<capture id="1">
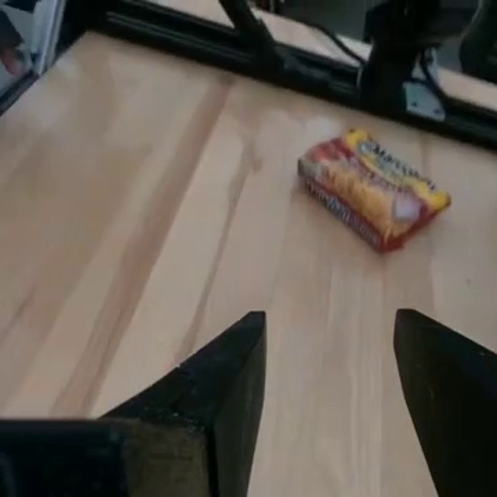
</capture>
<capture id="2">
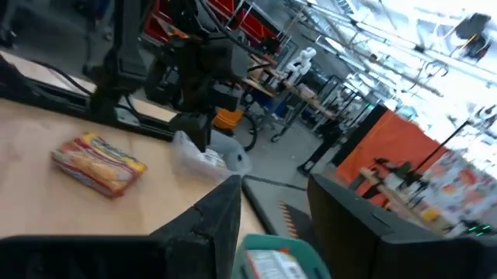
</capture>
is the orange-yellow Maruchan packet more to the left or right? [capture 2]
Left

